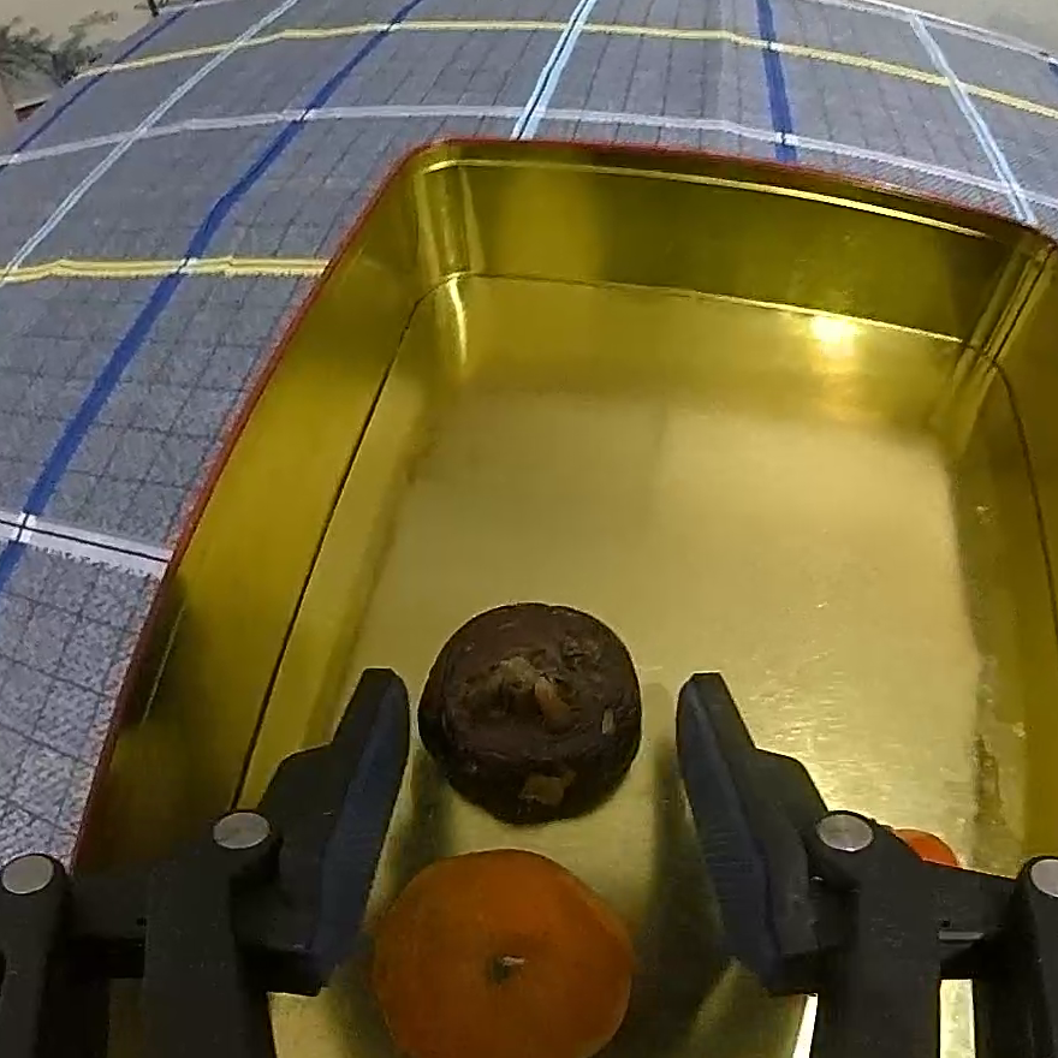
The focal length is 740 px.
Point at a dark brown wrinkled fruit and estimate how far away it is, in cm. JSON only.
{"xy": [528, 726], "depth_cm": 11.9}
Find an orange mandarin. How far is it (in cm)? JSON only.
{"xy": [503, 964], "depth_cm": 8.9}
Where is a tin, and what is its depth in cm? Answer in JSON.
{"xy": [342, 354], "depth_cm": 15.6}
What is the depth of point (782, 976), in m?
0.060
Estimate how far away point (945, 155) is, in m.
0.258
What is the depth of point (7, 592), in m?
0.162
